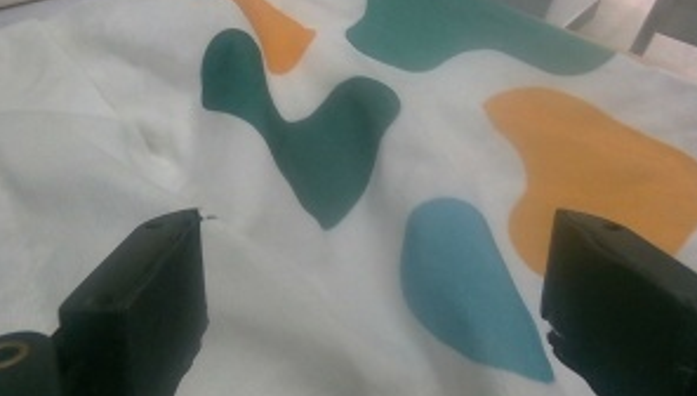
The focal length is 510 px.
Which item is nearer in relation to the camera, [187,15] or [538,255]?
[538,255]

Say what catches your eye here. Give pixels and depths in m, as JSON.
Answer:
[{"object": "printed cloth", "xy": [337, 144], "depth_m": 0.226}]

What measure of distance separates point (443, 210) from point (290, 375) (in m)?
0.080

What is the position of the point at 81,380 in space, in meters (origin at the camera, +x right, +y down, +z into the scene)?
(-0.035, 0.024, 0.065)

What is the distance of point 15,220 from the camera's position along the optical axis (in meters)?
0.149

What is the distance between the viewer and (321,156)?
22.3cm

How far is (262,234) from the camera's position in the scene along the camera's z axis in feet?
0.652

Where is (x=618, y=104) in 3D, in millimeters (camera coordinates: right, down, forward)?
(129, -44, 250)

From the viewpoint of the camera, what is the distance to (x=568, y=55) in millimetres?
269

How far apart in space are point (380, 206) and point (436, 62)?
0.383ft

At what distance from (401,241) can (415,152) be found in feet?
0.136

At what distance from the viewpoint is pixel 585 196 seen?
219 millimetres

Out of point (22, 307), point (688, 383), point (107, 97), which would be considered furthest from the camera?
point (107, 97)

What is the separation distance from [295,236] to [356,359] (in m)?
0.067

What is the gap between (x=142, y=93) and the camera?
0.243 m

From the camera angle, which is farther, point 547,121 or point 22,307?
point 547,121

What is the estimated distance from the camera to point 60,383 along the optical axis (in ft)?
0.190

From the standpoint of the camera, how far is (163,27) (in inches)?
9.87
